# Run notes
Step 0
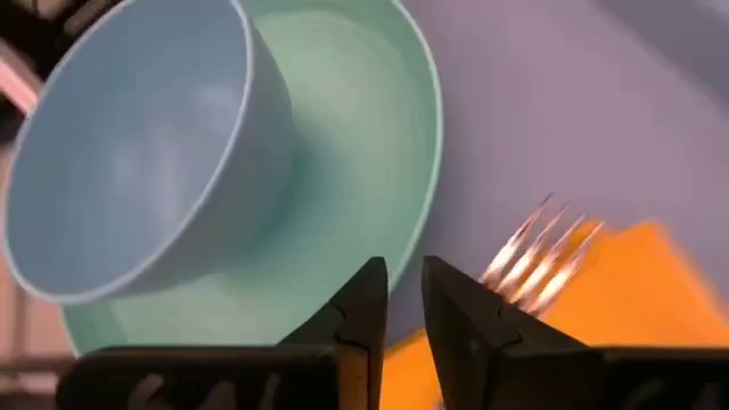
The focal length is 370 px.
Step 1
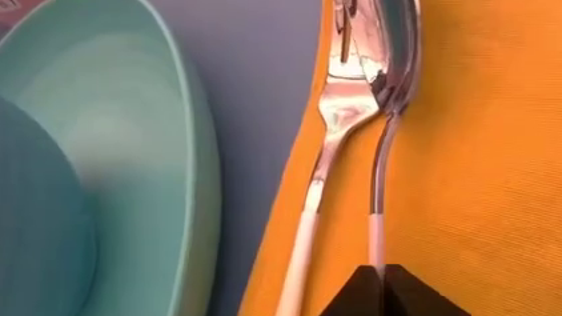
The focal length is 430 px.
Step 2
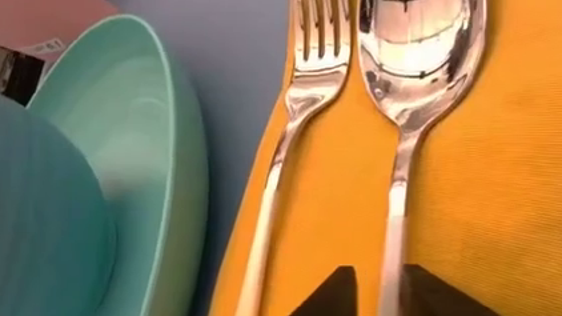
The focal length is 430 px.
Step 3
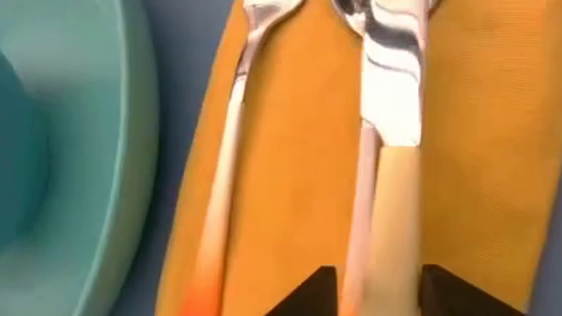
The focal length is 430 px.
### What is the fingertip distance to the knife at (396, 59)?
0.060 m

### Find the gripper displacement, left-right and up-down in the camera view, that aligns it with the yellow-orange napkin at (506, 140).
0.034 m to the right, then 0.032 m up

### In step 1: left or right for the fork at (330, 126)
Left

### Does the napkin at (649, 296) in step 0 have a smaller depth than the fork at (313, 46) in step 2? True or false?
True

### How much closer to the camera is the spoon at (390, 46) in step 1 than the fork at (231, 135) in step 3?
0.026 m

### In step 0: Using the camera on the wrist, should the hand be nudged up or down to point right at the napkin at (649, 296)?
Down

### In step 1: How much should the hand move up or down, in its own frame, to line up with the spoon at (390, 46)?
0.055 m up

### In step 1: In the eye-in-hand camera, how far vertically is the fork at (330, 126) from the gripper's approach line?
0.032 m up

